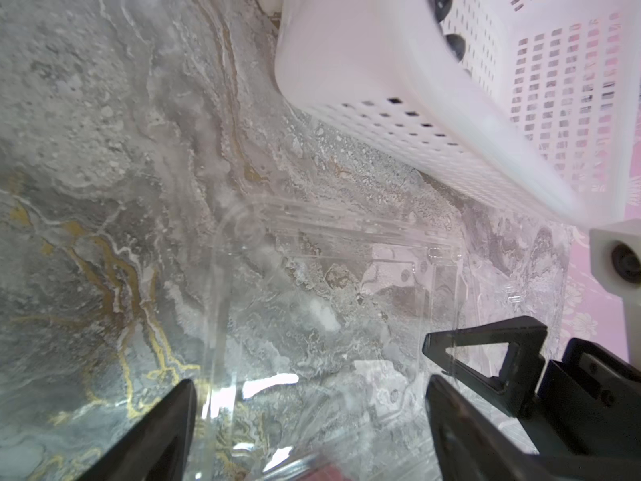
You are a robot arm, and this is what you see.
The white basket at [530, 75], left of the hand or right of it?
Hmm, right.

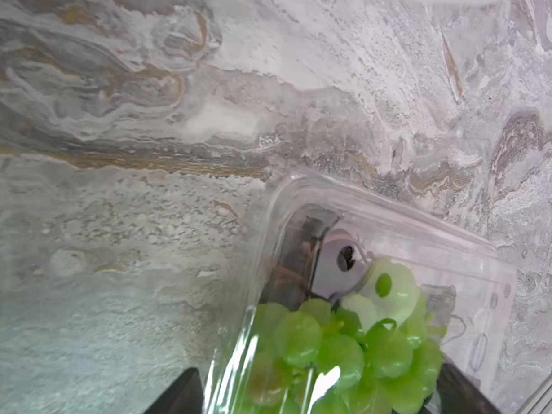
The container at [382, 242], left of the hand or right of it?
Hmm, right.

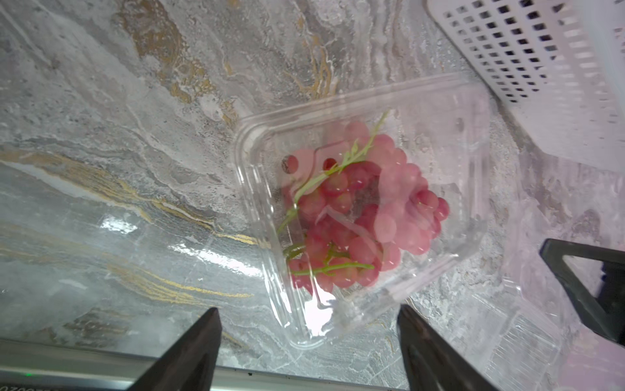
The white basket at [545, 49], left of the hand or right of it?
Hmm, right.

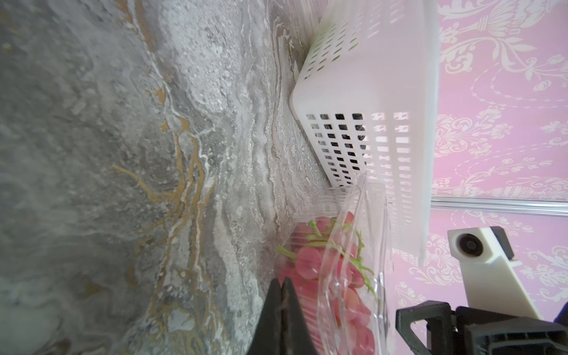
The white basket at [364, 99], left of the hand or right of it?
Hmm, right.

